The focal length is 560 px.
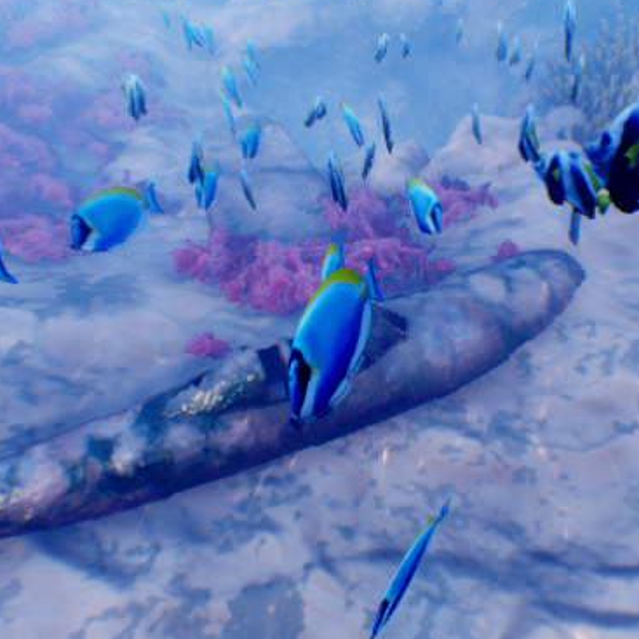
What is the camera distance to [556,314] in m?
6.93

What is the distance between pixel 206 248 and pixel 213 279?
1.78 feet

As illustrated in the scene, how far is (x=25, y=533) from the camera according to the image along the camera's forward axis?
5.02 meters

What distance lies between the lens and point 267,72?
19.1m

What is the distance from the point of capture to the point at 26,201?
1045cm

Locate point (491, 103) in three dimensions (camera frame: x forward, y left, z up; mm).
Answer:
(15735, -5192, 6514)

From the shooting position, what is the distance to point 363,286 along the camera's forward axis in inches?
88.0

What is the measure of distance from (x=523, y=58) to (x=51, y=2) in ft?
49.4

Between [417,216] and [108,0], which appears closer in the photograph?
[417,216]

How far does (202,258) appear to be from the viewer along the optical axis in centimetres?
801

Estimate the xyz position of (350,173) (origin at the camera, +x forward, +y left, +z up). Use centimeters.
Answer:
(1043, -62, 285)

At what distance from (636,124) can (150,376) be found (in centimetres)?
555

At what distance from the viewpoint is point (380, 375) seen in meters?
5.96

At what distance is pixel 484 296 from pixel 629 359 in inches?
69.6

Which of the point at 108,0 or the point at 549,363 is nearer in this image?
the point at 549,363

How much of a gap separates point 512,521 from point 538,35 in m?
13.9

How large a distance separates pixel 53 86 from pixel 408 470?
13.1 metres

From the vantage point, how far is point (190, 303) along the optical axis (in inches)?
306

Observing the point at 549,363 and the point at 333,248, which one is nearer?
the point at 333,248

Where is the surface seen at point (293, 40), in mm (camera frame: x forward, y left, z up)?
(17406, 832, 9178)

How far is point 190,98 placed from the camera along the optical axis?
55.8 ft

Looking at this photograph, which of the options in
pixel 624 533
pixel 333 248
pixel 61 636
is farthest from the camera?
pixel 624 533

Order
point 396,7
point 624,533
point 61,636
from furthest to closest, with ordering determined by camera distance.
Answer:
point 396,7
point 624,533
point 61,636
